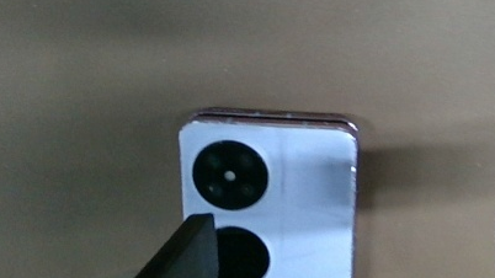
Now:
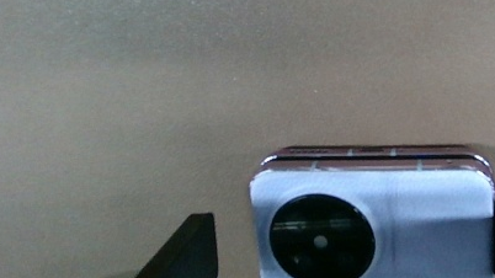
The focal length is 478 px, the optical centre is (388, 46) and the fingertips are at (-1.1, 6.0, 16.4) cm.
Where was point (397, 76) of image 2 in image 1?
[300, 58]
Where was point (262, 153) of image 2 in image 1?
[190, 110]
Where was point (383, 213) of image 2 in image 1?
[276, 157]
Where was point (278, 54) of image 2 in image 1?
[211, 36]
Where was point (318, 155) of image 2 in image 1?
[232, 114]
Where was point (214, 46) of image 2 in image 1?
[159, 28]
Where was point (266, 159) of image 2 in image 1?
[193, 114]
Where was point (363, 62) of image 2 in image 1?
[276, 45]
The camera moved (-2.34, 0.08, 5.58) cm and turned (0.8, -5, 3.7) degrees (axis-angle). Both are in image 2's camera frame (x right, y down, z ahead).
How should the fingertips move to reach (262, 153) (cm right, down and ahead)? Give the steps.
Same point in image 1: (190, 110)
Lens distortion: small
With the camera's turn undone = (190, 110) rotated by (-0.8, 5, -3.7) degrees = (241, 126)
Disparity in y = 126 - 153 = -27 px
Pixels from centre = 126 - 46 = 80 px
Depth = (focal length * move down - pixels from centre * move ahead) / disparity = (478 * 0.08 - 80 * 5.58) / (-27) = (38.24 - 446.4) / (-27) = -408.16 / (-27) = 15.1 cm
Right of the camera = (x - centre x) * depth / focal length = (262 - 388) * 15.1 / 478 = -4.0 cm
Down from the camera = (y - centre y) * depth / focal length = (153 - 46) * 15.1 / 478 = 3.4 cm
Offset = (right, down, depth) - fingertips = (-4.0, 3.4, 15.1) - (-1.1, 6.0, 16.4) = (-2.9, -2.6, -1.3) cm
Between the fingers? no
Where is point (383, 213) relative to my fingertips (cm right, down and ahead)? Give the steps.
Same point in image 1: (276, 157)
Lens distortion: small
With the camera's turn undone = (276, 157) rotated by (-0.8, 5, -3.7) degrees = (326, 168)
Disparity in x = 326 - 383 = -57 px
Pixels from centre = 326 - 388 = -62 px
Depth = (focal length * move right - pixels from centre * move ahead) / disparity = (478 * (-2.34) - (-62) * 5.58) / (-57) = (-1118.52 - (-345.96)) / (-57) = -772.56 / (-57) = 13.6 cm
Right of the camera = (x - centre x) * depth / focal length = (383 - 388) * 13.6 / 478 = -0.1 cm
Down from the camera = (y - centre y) * depth / focal length = (213 - 46) * 13.6 / 478 = 4.8 cm
Offset = (right, down, depth) - fingertips = (-0.1, 4.8, 13.6) - (-1.1, 6.0, 16.4) = (1.0, -1.2, -2.8) cm
Between the fingers? maybe
